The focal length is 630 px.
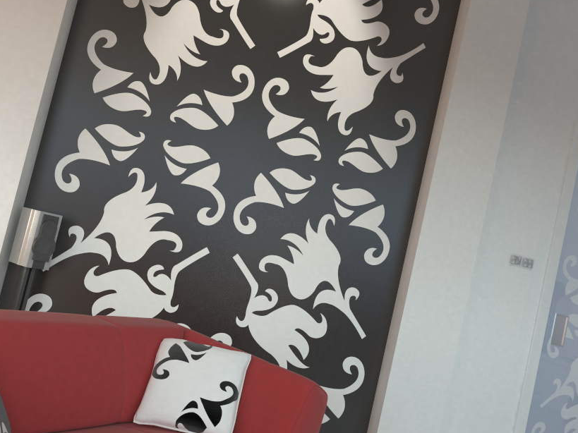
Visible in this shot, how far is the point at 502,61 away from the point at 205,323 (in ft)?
8.41

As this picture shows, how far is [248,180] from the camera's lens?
4.02 metres

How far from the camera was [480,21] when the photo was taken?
4053 millimetres

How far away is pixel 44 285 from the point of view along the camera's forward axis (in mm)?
3837

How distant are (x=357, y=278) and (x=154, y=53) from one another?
193 cm

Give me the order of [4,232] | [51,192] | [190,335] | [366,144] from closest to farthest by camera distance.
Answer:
[190,335] < [4,232] < [51,192] < [366,144]

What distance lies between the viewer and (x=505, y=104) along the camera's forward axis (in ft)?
13.3

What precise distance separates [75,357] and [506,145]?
313 cm

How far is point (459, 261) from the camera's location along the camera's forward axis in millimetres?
3967

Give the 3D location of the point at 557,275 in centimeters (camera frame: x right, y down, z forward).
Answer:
(190, 42, 436)

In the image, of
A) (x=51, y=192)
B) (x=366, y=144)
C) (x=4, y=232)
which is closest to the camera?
(x=4, y=232)

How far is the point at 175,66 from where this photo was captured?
3991 mm

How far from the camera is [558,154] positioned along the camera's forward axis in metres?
4.30

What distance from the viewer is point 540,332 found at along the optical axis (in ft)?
13.8

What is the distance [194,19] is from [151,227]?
1.35 metres

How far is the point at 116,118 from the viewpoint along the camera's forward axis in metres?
3.93

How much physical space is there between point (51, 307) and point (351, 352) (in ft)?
6.18

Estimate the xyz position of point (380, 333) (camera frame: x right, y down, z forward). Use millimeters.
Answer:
(598, 767, 4085)

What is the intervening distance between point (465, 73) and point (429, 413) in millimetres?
2188

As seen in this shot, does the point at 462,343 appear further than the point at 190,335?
Yes

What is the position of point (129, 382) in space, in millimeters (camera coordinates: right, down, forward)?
(-650, 678, 2576)

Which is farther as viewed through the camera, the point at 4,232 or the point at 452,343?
the point at 452,343

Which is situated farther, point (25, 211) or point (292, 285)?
point (292, 285)
